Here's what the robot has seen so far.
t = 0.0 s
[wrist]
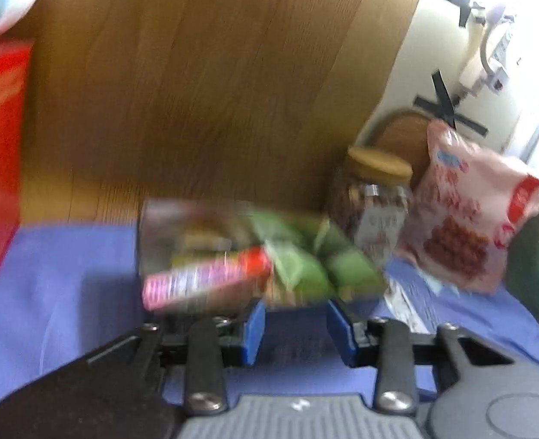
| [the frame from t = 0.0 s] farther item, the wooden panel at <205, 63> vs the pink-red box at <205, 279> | The wooden panel. |
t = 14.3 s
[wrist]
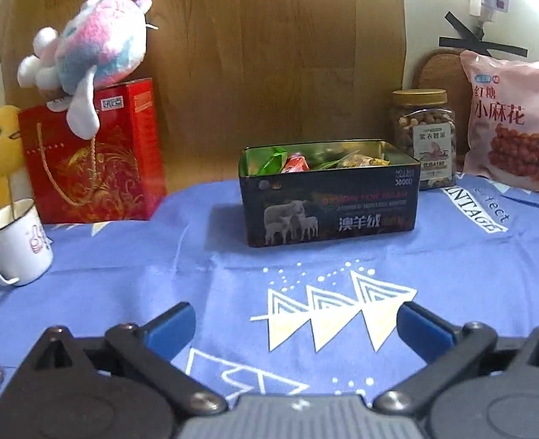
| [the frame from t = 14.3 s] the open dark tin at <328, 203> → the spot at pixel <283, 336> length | 154 mm. |
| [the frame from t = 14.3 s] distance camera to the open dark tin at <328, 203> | 337 mm. |
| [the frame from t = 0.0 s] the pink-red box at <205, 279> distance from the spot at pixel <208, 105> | 205 mm. |
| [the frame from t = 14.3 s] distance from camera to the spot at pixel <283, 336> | 244 mm. |
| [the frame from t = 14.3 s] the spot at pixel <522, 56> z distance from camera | 439 mm. |
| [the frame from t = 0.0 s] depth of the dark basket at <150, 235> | 236 mm. |
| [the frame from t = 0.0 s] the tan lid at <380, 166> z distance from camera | 359 mm. |
